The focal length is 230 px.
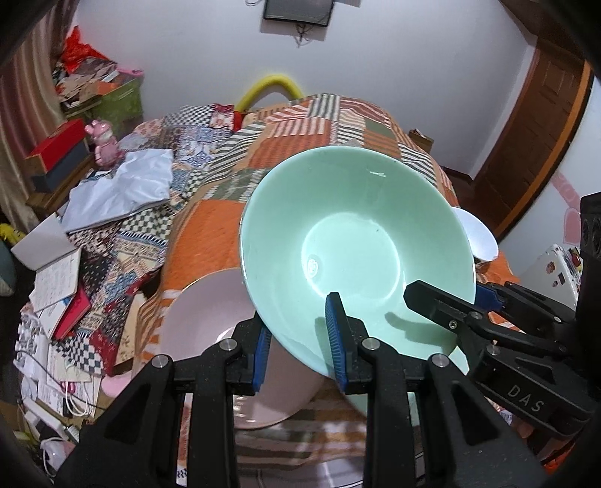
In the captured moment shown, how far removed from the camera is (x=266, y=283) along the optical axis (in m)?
0.11

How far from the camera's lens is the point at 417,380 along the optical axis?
0.199ft

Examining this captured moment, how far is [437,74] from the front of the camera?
117.3 cm

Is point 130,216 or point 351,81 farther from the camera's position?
point 351,81

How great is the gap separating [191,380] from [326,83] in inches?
66.31

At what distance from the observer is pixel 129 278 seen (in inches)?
17.26

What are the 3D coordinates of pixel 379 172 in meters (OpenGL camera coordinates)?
(0.055, 0.050, -0.152)

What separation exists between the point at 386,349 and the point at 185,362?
0.239 ft

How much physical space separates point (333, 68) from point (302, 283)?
1607 millimetres

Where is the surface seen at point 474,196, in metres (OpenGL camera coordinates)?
(1.809, 0.479, -1.870)

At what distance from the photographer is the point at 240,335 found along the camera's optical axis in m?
0.09

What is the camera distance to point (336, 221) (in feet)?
0.53

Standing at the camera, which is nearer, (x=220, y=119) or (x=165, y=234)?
(x=165, y=234)

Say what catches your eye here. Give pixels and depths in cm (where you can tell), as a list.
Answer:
- pink figurine [103,145]
- large mint-green bowl [353,240]: 16.0 cm
- pink dish [203,323]: 19.1 cm
- wooden door [533,143]
- grey bag [120,188]: 51.4 cm

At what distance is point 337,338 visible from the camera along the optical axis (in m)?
0.08

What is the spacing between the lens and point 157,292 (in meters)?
0.35

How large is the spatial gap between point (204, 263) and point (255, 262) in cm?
20.9

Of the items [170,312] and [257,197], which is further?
[170,312]
